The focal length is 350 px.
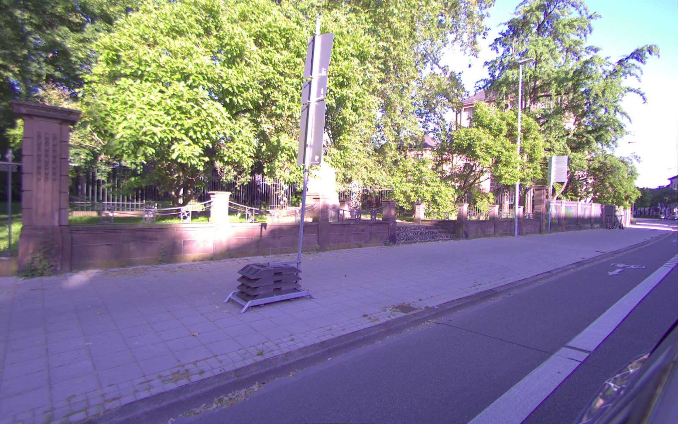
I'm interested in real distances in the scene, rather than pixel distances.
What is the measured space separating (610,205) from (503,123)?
21.6m

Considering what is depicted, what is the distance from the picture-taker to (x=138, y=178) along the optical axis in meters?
9.77

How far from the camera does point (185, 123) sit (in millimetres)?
5886

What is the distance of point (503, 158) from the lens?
1710 centimetres

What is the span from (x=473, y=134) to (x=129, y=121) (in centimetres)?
1612

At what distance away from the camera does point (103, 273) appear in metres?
6.07

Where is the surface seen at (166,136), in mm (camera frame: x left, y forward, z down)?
(2764, 5781, -1132)

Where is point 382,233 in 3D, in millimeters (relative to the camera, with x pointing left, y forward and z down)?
(-1593, 11545, 802)

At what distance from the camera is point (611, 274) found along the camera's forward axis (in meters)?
8.27

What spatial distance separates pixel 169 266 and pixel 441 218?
12.0 m

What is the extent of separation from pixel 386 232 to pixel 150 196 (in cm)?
957

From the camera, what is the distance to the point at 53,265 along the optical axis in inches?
232

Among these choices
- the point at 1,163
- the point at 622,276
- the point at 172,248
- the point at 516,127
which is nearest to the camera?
the point at 1,163

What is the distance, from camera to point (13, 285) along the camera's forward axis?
5127 mm

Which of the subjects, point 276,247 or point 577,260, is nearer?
point 276,247

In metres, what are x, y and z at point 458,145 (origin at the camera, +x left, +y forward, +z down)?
(-6.72, 18.96, -3.28)

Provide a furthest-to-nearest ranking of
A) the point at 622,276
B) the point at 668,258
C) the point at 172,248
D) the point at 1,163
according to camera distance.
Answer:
the point at 668,258 > the point at 622,276 > the point at 172,248 > the point at 1,163

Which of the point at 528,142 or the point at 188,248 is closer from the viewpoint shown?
the point at 188,248

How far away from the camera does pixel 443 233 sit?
14.5m

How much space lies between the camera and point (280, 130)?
8753 mm

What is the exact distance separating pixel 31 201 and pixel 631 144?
47.3 metres

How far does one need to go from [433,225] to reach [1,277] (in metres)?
13.7
